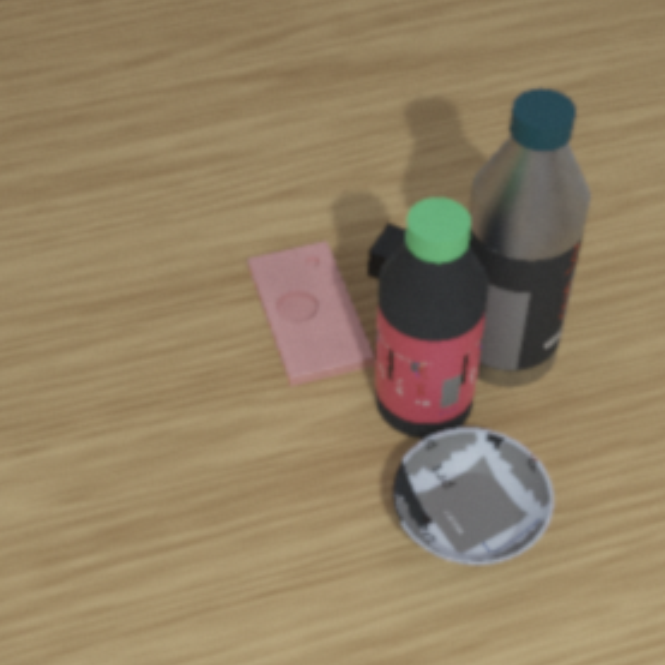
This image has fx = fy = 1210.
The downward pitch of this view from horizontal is 50°.
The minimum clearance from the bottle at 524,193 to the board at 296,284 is 0.048 meters.
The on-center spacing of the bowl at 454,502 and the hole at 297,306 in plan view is 0.169 meters.
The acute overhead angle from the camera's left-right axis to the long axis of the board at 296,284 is 73°.
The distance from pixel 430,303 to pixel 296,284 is 0.159 meters.
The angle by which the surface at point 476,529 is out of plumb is 90°.
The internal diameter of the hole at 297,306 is 0.025 meters.
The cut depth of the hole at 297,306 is 0.006 meters.
